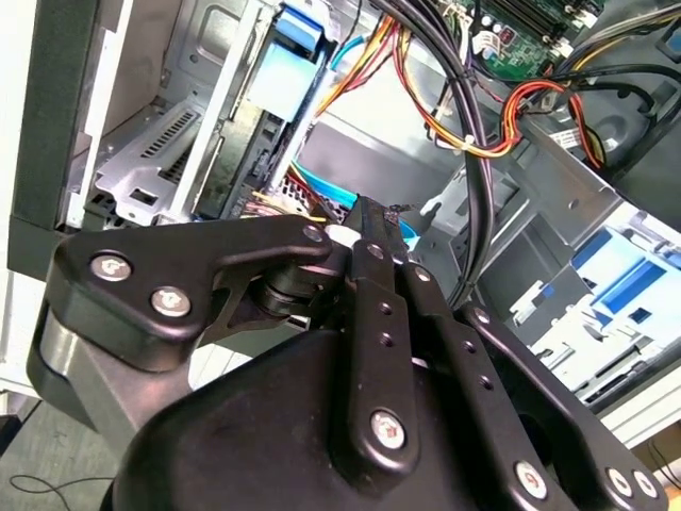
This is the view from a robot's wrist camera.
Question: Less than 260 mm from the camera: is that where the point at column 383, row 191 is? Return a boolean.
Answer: False

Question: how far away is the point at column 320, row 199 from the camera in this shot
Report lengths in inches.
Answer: 9.6 in.

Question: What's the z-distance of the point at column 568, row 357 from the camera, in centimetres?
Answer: 26.0 cm.

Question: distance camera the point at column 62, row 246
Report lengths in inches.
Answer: 2.8 in.

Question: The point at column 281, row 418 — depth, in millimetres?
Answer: 65 mm.

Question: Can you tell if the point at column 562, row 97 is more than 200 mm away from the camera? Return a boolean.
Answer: True

